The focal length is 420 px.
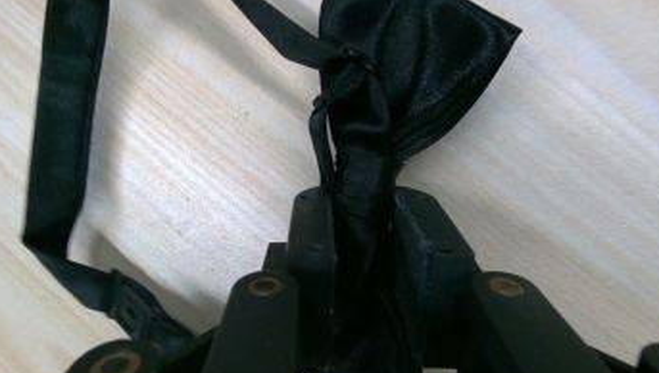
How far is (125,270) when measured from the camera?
130mm

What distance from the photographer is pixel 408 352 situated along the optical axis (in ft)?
0.292

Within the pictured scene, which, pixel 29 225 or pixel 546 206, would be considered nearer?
pixel 546 206

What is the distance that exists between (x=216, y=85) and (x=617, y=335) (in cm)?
13.1

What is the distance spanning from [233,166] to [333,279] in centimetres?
6.3

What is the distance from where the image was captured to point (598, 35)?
0.110 metres

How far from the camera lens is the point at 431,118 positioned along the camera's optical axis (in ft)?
0.288

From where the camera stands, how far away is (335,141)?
0.306 feet

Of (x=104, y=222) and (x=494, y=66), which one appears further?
(x=104, y=222)

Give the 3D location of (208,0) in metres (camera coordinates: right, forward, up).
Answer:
(-0.037, 0.127, 0.056)

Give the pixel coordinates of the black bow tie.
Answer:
(400,72)

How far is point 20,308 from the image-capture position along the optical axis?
0.136 m

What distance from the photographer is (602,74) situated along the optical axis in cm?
10.9

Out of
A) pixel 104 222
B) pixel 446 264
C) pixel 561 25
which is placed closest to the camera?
pixel 446 264

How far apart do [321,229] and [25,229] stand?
4.29 inches

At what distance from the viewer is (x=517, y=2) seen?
0.370ft

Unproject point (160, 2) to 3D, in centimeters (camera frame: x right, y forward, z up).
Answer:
(-5.2, 12.9, 5.7)

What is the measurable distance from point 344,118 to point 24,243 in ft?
0.372
